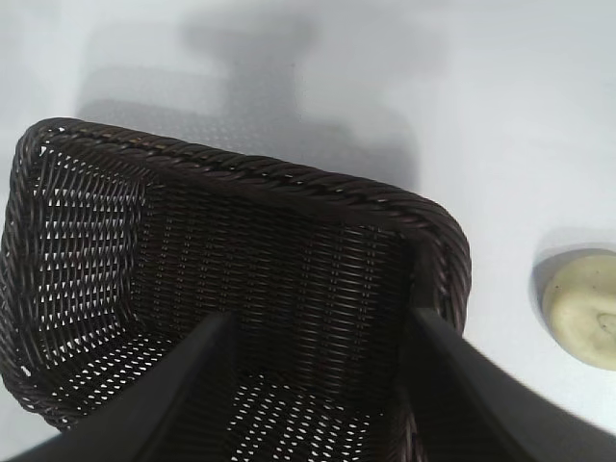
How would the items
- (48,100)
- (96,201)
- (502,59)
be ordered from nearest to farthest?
(502,59) < (96,201) < (48,100)

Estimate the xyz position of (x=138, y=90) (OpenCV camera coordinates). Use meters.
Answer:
(-0.138, -0.103, 0.396)

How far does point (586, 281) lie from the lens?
0.884ft

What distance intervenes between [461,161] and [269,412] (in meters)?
0.208

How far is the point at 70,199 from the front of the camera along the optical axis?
34.4cm

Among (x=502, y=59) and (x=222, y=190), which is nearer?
(x=502, y=59)

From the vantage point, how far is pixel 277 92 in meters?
0.358

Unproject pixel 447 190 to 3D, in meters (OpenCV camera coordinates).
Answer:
(0.087, -0.019, 0.318)

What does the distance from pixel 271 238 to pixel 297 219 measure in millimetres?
24

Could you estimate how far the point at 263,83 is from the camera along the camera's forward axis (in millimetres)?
361

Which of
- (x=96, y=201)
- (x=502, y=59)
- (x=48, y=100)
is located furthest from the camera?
(x=48, y=100)

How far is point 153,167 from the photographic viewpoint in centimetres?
28.9

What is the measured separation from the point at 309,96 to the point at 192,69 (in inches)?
3.92

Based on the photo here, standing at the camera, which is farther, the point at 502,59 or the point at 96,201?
the point at 96,201

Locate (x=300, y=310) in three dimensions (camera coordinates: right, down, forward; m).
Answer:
(-0.007, 0.064, 0.348)

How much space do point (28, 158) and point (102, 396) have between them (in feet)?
0.532

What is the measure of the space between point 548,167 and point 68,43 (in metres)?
0.385

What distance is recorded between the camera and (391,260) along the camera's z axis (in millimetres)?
327

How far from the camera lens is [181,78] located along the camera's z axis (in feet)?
1.258

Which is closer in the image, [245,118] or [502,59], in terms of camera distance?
[502,59]

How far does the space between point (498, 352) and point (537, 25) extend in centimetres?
20.3

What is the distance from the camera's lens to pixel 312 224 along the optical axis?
1.134ft

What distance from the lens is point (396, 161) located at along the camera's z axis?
329 mm
